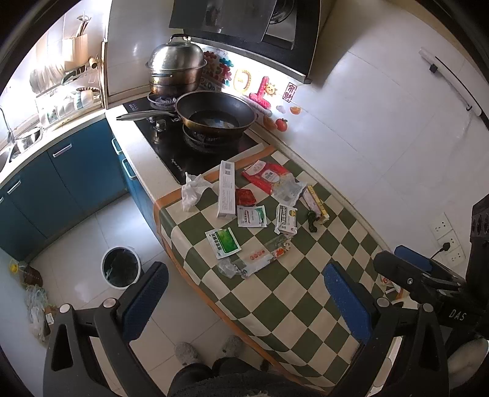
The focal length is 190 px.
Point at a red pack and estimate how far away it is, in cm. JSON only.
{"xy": [265, 178], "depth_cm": 66.5}
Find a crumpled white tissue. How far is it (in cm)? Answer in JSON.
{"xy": [193, 190], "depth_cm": 51.5}
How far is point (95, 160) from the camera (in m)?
0.822
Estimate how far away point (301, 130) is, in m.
0.673
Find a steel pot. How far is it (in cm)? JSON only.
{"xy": [175, 71], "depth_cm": 61.2}
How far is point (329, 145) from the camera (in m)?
0.620
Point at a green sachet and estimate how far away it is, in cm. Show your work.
Position in the image: (223, 243)
Endpoints: (216, 228), (230, 255)
Size in the image = √((230 - 216)² + (255 - 228)²) = 30 px
Actual size ≈ 8.3 cm
Depth = focal length · actual size / size in the image = 190 · 8.3 / 30 = 52.6 cm
